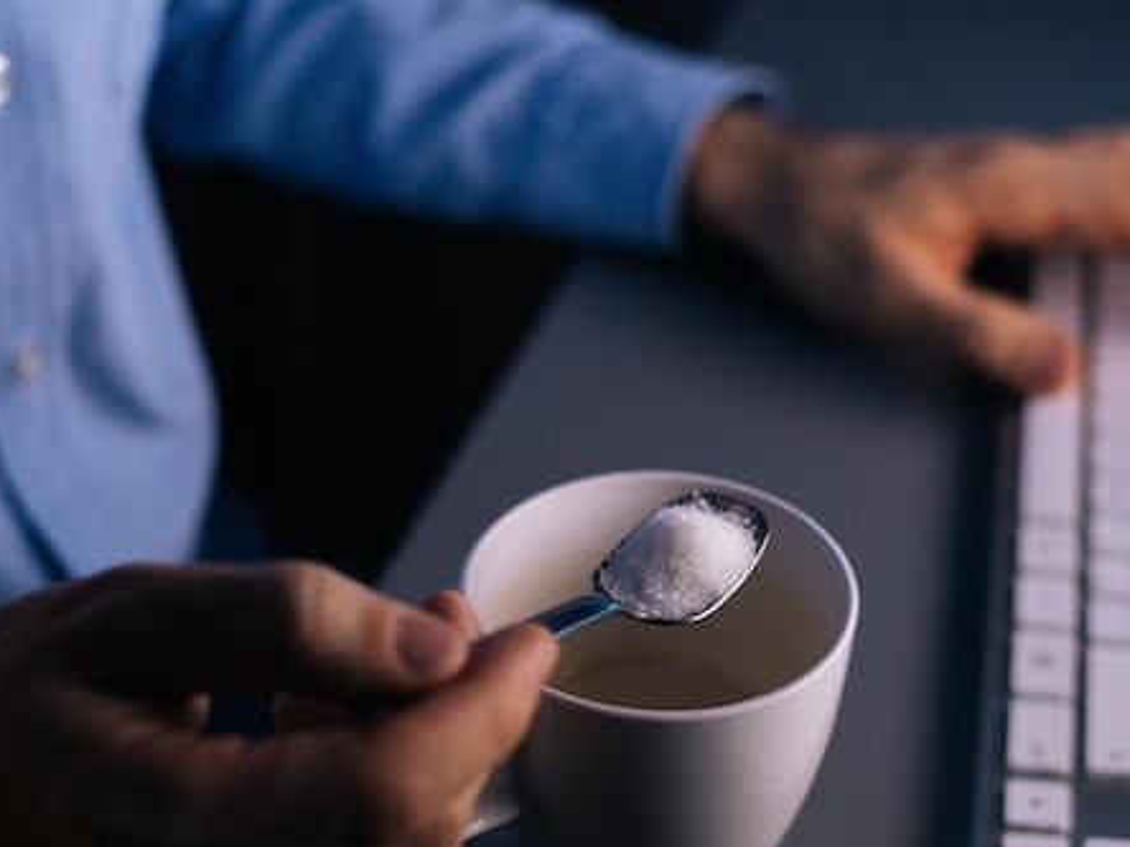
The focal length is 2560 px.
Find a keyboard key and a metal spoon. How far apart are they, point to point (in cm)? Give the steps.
Keyboard key: pixel (1118, 710), depth ≈ 60.2 cm
Metal spoon: pixel (655, 583), depth ≈ 53.6 cm
Gap in the image plane ≈ 11.8 cm
Depth gap = 60.2 - 53.6 = 6.6 cm
Distance = √(gap in the image plane² + depth gap²) = √(11.8² + 6.6²) = 13.5 cm
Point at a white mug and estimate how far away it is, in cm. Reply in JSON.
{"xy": [660, 736], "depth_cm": 49.1}
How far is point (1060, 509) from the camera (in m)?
0.672
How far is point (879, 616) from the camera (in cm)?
64.9
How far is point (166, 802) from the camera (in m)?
0.465
